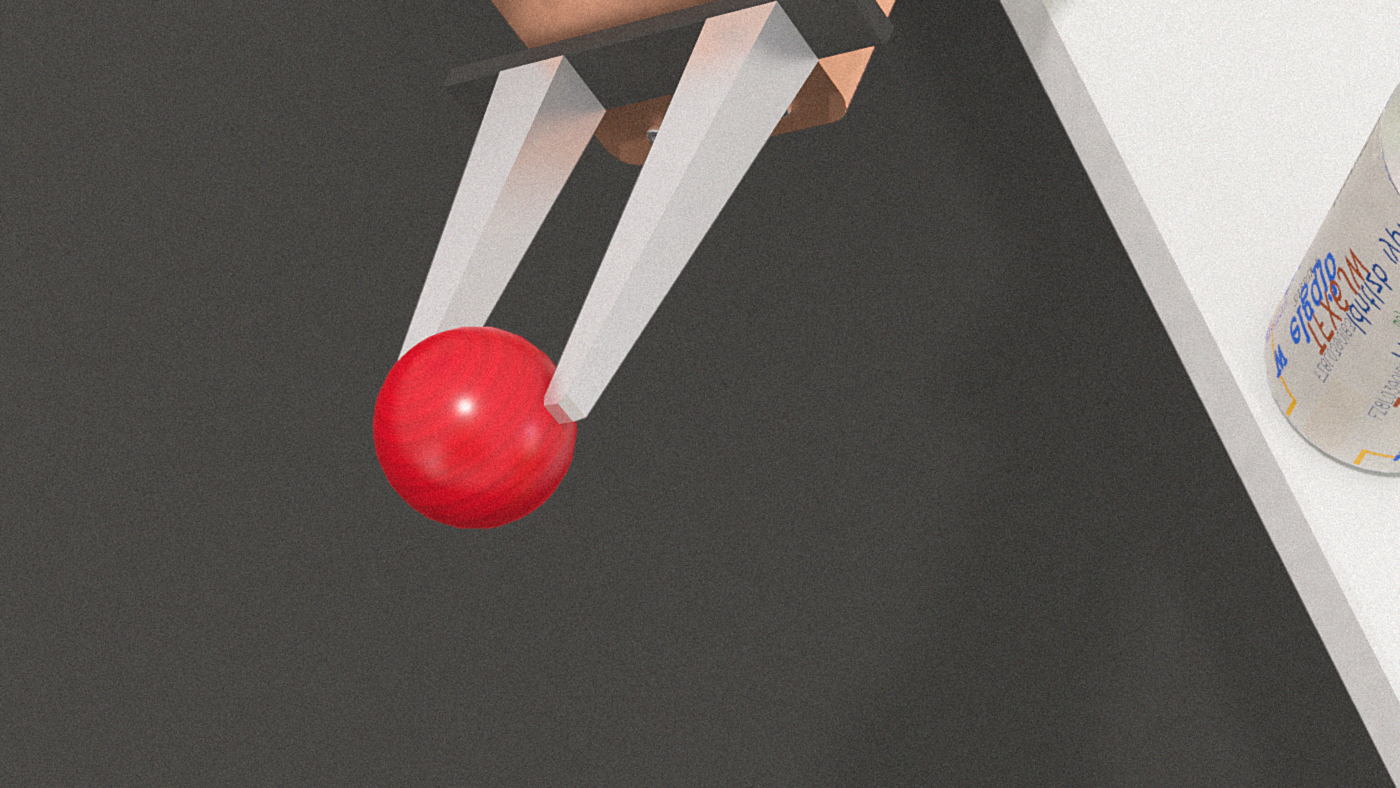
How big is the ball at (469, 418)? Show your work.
Actual span ~ 3.9 cm
Endpoints: (439, 333), (506, 523)
Apparent span = sqrt((506 - 439)**2 + (523 - 333)**2) = 201 px
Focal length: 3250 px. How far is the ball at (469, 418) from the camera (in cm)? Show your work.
Depth = focal length * actual span / apparent span = 3250 * 3.9 / 201 = 63.1 cm
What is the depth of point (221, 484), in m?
1.528
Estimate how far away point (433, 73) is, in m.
1.647
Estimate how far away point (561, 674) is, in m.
1.502
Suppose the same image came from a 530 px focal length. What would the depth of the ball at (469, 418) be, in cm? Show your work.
Depth = focal length * actual span / apparent span = 530 * 3.9 / 201 = 10.3 cm
